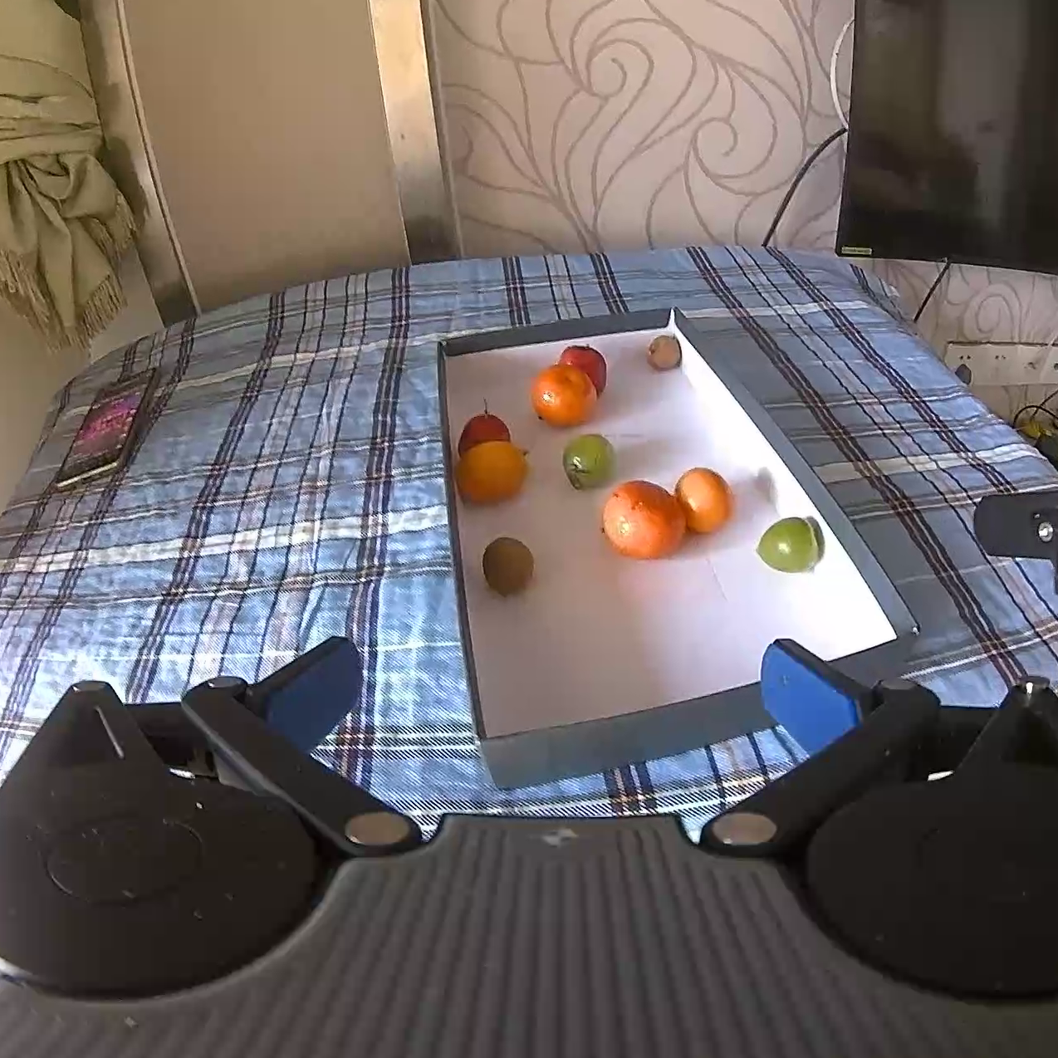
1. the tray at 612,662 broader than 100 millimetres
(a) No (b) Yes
(b)
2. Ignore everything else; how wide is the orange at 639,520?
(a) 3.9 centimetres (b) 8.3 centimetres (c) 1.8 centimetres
(a)
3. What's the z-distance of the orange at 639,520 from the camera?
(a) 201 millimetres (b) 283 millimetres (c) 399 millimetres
(b)
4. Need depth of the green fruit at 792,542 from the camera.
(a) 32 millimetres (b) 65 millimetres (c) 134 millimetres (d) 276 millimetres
(d)
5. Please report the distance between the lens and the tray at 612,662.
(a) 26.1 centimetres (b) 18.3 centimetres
(a)
